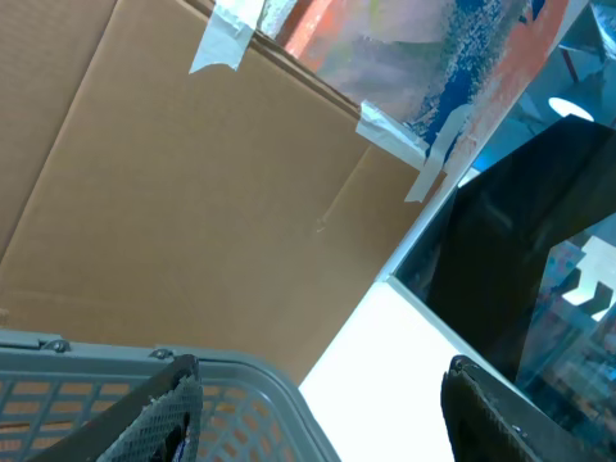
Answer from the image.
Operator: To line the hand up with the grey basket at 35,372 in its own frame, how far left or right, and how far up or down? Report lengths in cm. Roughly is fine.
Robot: Left by 24 cm, down by 19 cm
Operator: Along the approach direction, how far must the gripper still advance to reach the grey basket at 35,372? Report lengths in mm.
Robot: About 187 mm
